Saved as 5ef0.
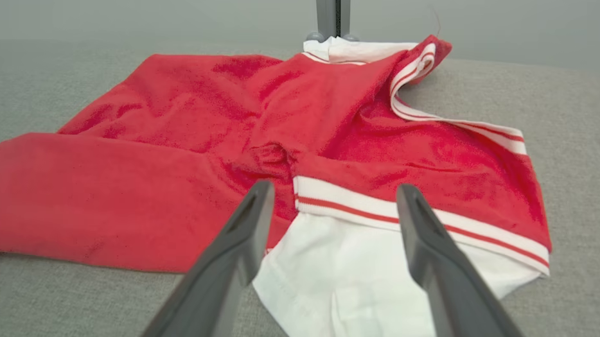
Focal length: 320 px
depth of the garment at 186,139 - 239 millimetres.
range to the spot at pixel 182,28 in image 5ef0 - 711 millimetres.
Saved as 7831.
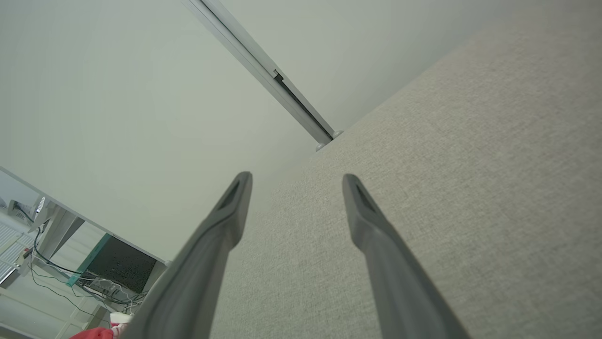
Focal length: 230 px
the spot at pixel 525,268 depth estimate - 128 millimetres.
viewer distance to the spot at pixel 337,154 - 369 millimetres.
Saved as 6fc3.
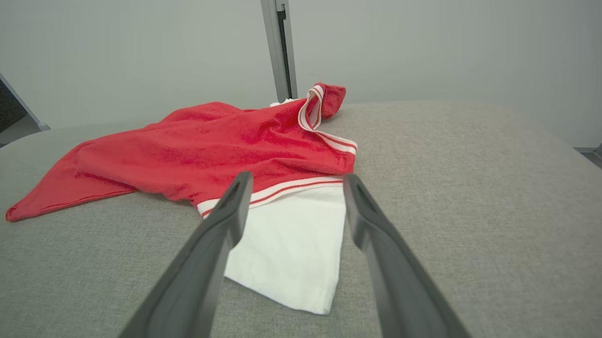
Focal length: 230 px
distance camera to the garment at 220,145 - 289 millimetres.
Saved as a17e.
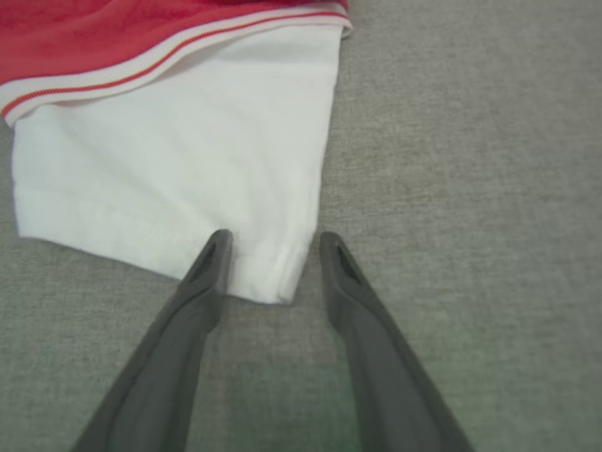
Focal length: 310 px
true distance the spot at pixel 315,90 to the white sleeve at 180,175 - 61 millimetres.
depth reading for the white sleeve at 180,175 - 108 millimetres.
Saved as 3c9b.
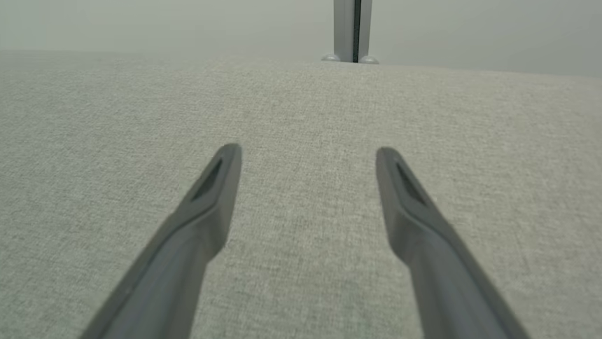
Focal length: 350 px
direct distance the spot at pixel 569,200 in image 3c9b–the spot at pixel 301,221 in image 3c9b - 140 millimetres.
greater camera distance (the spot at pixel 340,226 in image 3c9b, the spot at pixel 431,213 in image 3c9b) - The spot at pixel 340,226 in image 3c9b.
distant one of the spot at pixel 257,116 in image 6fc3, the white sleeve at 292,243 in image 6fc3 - The spot at pixel 257,116 in image 6fc3.
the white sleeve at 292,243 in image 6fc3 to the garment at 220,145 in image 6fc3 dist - 160 millimetres.
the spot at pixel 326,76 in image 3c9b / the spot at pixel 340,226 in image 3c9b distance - 179 millimetres.
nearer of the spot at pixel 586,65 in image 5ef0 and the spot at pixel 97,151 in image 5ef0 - The spot at pixel 97,151 in image 5ef0.
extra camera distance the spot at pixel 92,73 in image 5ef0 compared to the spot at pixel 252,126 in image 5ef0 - 108 millimetres.
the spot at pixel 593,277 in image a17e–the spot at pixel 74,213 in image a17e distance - 164 millimetres.
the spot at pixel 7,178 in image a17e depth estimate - 114 millimetres.
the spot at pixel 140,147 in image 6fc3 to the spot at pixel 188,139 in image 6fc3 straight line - 58 millimetres.
